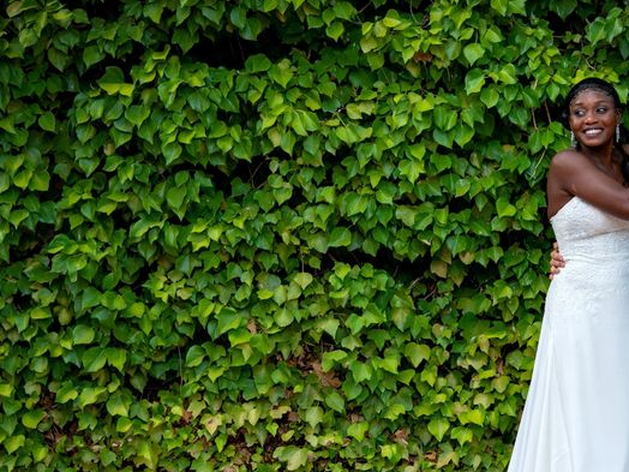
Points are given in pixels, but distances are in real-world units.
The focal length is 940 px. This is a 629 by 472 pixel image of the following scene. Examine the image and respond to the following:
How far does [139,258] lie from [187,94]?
33.8 inches

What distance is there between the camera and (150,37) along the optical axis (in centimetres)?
476

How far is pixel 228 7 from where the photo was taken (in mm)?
4678

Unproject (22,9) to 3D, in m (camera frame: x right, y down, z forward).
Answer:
(-1.42, -1.10, 4.76)

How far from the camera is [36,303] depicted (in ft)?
16.0

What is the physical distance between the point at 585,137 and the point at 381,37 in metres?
1.24

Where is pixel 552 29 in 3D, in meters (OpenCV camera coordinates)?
(1.23, -1.07, 4.82)

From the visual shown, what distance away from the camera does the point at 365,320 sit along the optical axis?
15.1 feet

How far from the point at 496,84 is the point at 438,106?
29 centimetres

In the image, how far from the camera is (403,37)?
454 centimetres

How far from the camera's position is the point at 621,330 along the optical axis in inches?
145

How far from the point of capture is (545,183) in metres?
4.54

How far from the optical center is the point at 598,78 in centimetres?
418

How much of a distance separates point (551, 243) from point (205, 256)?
5.61ft

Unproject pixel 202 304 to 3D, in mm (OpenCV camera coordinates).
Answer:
(-550, 338, 4709)

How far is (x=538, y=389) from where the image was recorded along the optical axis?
3918mm

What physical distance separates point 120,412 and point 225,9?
2.05 metres

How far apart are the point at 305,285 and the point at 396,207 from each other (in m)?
0.59
